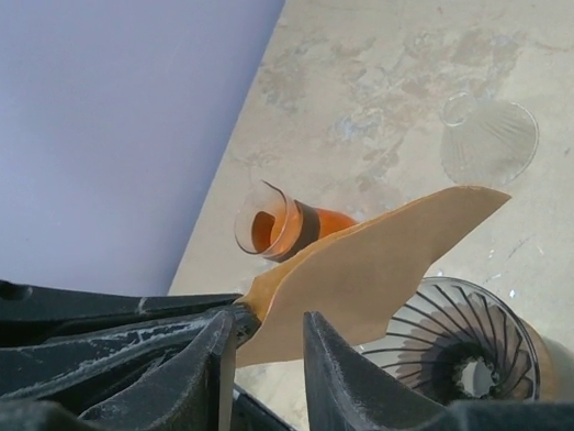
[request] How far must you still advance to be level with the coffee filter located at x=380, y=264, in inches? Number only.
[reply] 1.3
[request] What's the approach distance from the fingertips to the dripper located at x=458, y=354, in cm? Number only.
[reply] 7.5
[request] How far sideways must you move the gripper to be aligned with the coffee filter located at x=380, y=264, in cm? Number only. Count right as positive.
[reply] 4.2
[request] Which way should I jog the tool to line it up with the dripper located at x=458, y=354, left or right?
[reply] right
